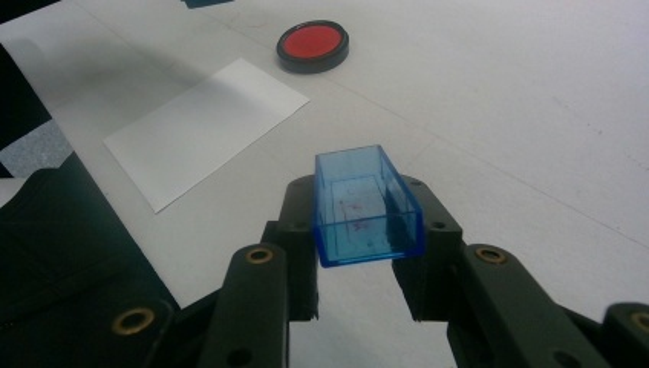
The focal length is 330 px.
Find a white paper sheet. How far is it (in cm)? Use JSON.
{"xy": [179, 143], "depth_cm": 27.1}
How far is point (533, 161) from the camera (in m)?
0.219
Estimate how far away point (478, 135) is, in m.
0.237
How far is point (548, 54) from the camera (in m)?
0.280
